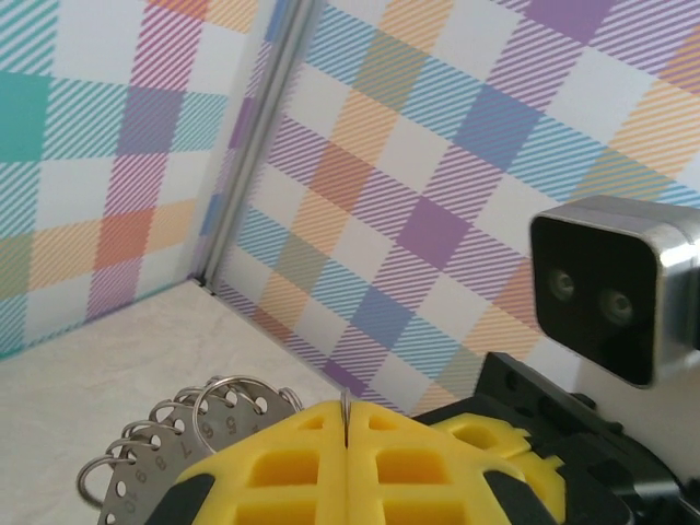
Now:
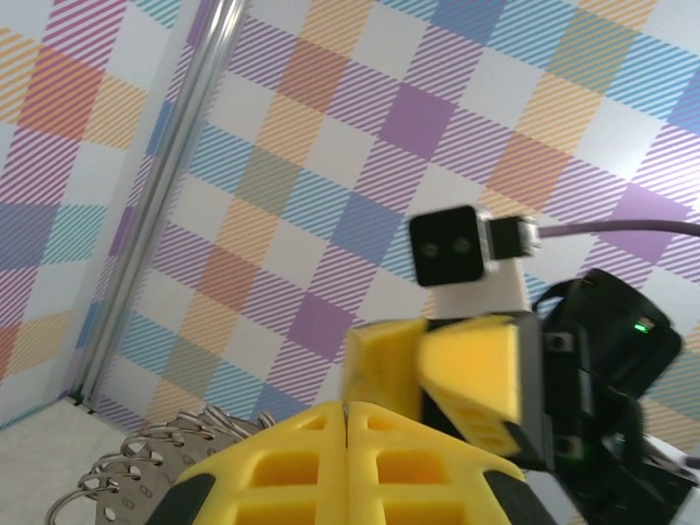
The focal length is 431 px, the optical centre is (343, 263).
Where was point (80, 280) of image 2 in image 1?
[203, 170]
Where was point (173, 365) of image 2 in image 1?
[284, 260]
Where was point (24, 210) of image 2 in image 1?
[155, 95]
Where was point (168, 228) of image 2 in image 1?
[284, 122]
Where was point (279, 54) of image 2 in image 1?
out of view
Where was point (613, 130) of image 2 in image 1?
out of view
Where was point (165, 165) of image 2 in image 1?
[283, 53]
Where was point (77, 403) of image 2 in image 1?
[201, 284]
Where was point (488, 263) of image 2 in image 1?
moved
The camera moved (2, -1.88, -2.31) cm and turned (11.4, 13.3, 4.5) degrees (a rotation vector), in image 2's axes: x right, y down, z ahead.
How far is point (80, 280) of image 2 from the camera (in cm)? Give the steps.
Match in image 1: (203, 170)
Lens distortion: small
With the camera's turn undone = (203, 170) rotated by (-11.4, -13.3, -4.5) degrees = (81, 268)
Shift in y = 268 − 280 = -12 px
Pixels from centre = 268 − 263 = 5 px
Depth = (focal length × move down − pixels from centre × move ahead) / shift = (431 × (-1.88) − 5 × (-2.31)) / (-12) = (-810.28 − (-11.55)) / (-12) = -798.73 / (-12) = 66.6 cm
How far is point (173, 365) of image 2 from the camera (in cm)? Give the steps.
Match in image 1: (284, 260)
Lens distortion: small
With the camera's turn undone = (284, 260) rotated by (-11.4, -13.3, -4.5) degrees = (178, 359)
Shift in y = 359 − 365 = -6 px, too small to triangulate
Estimated depth ≈ 75.5 cm
